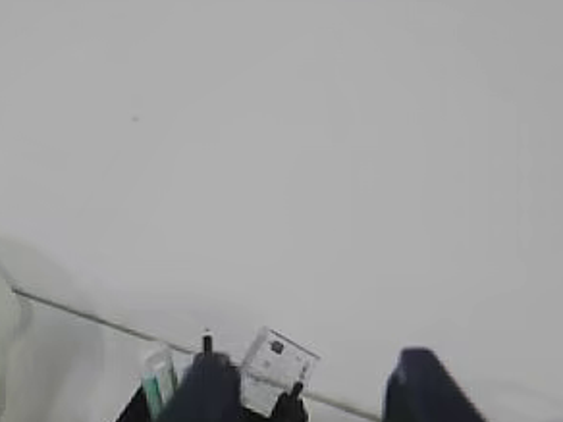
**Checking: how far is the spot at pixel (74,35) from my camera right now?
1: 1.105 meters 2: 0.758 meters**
2

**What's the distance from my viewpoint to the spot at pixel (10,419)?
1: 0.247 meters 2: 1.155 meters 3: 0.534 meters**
3

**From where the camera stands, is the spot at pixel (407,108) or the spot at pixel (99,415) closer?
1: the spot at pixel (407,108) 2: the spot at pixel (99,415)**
2

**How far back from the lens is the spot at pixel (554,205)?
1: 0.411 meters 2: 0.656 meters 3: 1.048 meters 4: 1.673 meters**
2

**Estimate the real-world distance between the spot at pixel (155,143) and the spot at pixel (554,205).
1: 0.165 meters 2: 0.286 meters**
2

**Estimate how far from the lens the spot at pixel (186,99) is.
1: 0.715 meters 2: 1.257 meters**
1

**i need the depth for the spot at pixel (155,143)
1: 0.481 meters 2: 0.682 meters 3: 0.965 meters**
2

